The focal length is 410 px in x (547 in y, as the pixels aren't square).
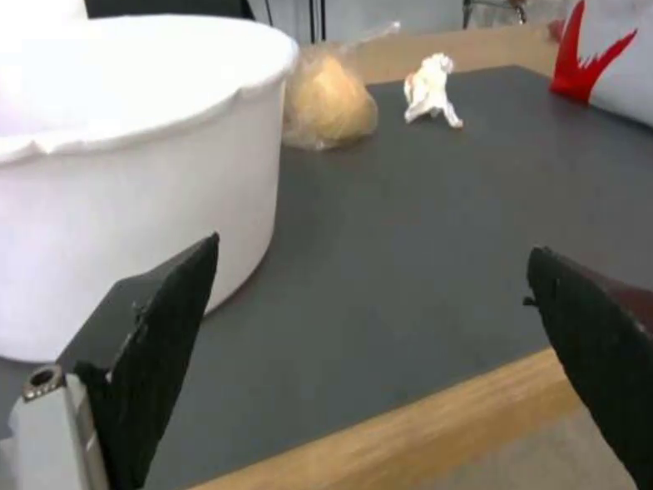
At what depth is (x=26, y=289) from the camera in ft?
0.575

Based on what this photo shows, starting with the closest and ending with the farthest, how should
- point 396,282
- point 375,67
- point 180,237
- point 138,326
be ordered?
point 138,326 → point 180,237 → point 396,282 → point 375,67

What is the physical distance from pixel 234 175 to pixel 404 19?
9.093 feet

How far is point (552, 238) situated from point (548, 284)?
18.6cm

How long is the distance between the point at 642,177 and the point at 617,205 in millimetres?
55

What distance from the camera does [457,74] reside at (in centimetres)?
57.9

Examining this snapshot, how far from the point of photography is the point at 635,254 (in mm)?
256

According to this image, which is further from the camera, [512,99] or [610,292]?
[512,99]

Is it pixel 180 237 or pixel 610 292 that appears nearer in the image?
pixel 610 292

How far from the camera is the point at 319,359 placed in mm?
205

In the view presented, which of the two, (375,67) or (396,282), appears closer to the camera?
(396,282)

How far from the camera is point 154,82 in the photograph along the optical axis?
337 mm

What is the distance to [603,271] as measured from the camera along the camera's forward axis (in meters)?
0.245

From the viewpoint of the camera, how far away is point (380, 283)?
0.247 m

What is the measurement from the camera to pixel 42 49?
0.293 m

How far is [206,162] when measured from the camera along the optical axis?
185 mm

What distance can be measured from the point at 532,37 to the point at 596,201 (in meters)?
0.541

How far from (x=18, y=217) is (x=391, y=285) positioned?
0.598 ft

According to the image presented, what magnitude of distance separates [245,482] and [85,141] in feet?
0.370

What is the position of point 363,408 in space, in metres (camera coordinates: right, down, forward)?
(0.017, 0.056, 0.183)

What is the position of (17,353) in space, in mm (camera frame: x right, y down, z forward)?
(-146, 38, 193)

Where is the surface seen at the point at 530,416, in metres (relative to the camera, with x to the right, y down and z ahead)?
(0.100, 0.063, 0.191)

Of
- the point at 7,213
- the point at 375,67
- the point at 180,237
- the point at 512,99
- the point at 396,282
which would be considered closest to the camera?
the point at 7,213
